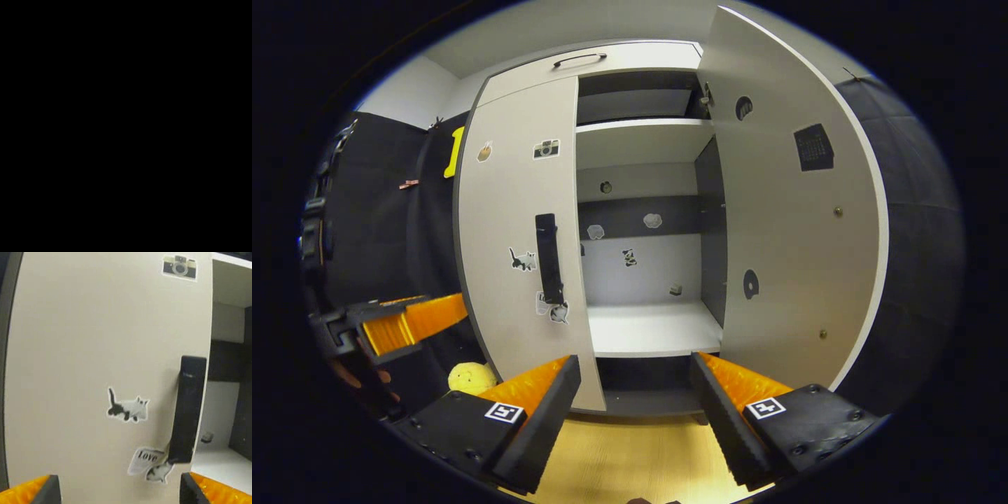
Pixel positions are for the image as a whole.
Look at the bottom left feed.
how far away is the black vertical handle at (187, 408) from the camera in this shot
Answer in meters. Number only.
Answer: 0.274
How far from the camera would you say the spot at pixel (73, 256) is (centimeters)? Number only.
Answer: 27.4
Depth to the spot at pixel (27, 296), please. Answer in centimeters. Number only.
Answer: 27.4
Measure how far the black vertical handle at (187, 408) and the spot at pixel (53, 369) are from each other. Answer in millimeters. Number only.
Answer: 164
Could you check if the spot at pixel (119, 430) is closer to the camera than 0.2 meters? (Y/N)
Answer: N
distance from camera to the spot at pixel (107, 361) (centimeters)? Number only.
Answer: 29.3
